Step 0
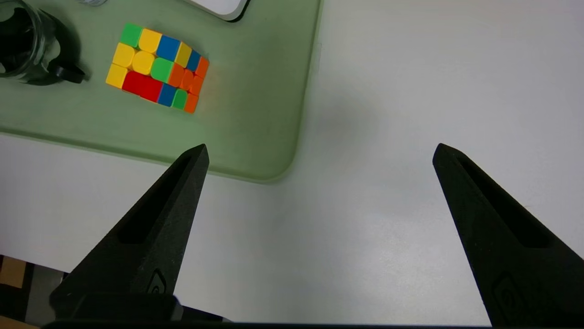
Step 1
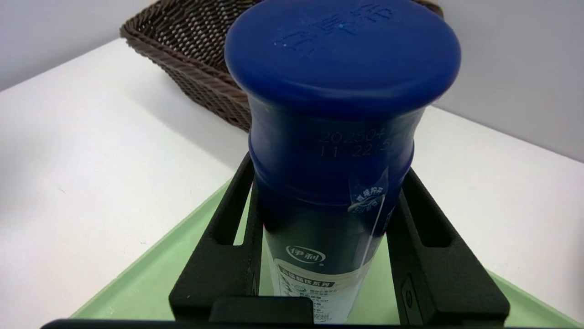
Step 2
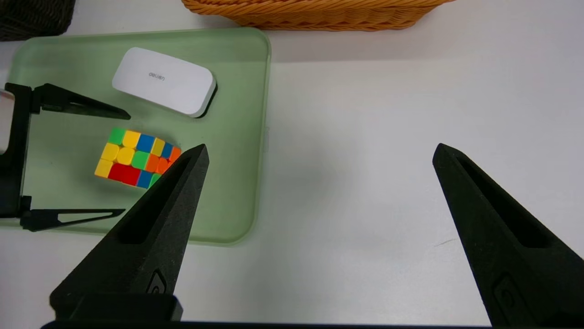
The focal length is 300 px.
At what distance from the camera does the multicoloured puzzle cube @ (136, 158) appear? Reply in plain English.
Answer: Maybe 12.1 inches.
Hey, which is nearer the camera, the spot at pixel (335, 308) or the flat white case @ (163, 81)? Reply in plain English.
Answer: The spot at pixel (335, 308) is nearer.
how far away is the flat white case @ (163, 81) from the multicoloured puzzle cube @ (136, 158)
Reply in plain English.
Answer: I'd say 4.0 inches.
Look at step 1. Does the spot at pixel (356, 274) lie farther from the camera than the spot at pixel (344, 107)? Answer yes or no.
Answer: Yes
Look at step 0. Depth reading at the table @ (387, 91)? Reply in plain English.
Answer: About 10.6 inches from the camera.
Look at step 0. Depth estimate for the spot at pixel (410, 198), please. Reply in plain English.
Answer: Approximately 10.5 inches.
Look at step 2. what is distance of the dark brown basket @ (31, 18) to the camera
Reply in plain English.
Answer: The depth is 15.2 inches.
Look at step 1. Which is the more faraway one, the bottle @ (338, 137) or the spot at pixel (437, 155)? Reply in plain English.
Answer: I think the spot at pixel (437, 155).
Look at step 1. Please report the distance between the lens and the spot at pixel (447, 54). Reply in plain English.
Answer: I'd say 2.7 inches.
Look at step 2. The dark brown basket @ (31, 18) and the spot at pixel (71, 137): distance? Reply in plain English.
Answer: roughly 6.4 inches
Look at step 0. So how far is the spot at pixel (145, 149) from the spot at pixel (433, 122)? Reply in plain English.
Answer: It comes to 11.1 inches.
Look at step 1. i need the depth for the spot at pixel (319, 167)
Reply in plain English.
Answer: The camera is 3.0 inches from the spot at pixel (319, 167).
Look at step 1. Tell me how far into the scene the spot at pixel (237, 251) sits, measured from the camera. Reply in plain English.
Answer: The depth is 3.3 inches.
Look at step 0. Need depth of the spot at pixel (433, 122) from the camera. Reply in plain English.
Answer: The camera is 10.3 inches from the spot at pixel (433, 122).
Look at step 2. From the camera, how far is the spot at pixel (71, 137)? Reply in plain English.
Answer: The spot at pixel (71, 137) sits about 15.4 inches away.
